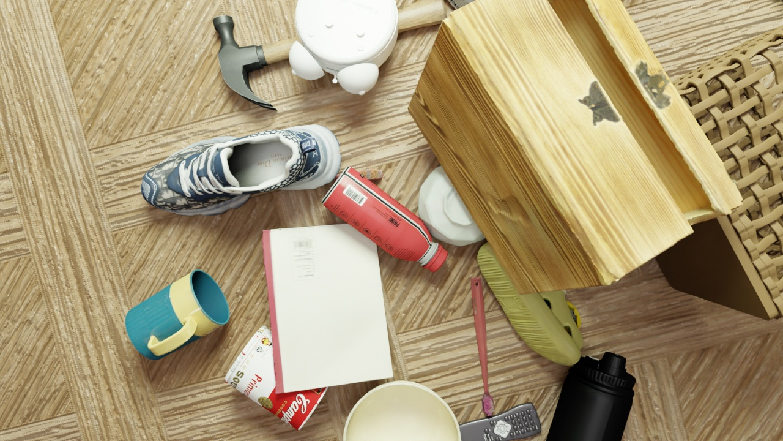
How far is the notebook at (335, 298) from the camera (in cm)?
73.0
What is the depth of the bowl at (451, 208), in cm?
73.9
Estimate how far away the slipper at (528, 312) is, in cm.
73.9
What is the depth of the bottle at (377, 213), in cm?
73.8
